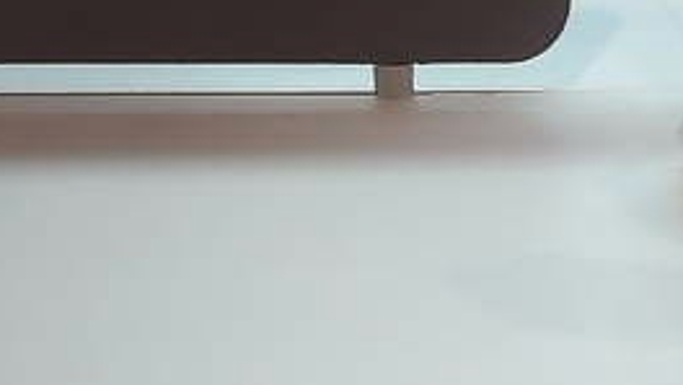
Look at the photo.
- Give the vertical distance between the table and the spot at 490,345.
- 0.0 inches
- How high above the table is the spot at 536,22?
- 1.9 inches
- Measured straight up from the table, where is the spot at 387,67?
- 0.8 inches
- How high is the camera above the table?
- 9.0 inches
